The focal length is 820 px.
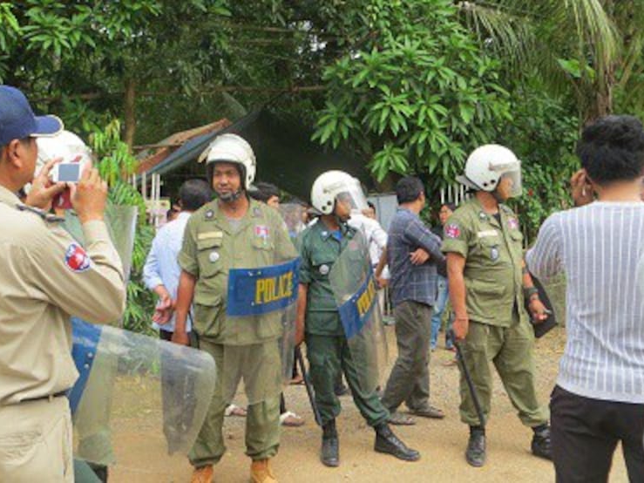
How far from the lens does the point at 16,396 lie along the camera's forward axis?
209 cm

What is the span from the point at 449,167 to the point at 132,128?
3.23 m

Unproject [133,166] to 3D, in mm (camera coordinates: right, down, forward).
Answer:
(-1472, -589, 6418)

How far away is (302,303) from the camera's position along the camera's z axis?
496 centimetres

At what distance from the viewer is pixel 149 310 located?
6739mm

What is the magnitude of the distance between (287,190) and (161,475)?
21.8 ft

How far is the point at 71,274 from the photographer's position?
2120mm

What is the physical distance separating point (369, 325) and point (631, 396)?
2.52m

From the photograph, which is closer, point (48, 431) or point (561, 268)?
point (48, 431)

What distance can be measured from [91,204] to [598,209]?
1631mm

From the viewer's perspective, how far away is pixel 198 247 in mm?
4403

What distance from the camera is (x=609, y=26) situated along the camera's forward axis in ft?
27.7

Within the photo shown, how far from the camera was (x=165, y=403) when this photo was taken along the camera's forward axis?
11.6ft

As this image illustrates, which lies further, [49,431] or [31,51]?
[31,51]

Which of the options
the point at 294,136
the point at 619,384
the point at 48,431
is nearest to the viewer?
the point at 48,431

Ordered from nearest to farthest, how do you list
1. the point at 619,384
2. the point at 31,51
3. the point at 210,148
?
the point at 619,384 → the point at 210,148 → the point at 31,51

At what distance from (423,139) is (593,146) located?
18.3 feet

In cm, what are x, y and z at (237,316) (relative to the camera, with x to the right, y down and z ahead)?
(-44, 39, 429)

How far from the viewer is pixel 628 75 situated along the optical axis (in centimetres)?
961

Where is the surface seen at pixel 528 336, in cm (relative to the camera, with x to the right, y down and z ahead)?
(125, 57, 501)

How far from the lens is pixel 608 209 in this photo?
273cm

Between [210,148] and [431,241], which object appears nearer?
[210,148]

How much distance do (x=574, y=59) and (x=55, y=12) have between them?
5.53 metres
